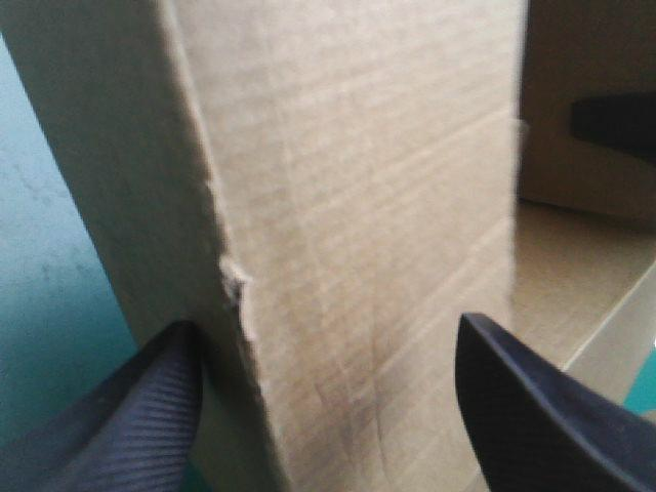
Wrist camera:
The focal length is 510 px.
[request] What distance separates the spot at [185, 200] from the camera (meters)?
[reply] It's roughly 0.090 m from the lens.
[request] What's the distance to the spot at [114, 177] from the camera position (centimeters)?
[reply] 11.7 cm or so.
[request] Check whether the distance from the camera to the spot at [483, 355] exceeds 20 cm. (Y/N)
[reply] N
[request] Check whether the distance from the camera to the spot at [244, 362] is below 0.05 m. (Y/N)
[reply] N
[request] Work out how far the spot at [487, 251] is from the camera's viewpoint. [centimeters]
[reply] Approximately 15.4 cm.
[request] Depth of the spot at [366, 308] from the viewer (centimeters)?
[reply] Looks like 11.7 cm.
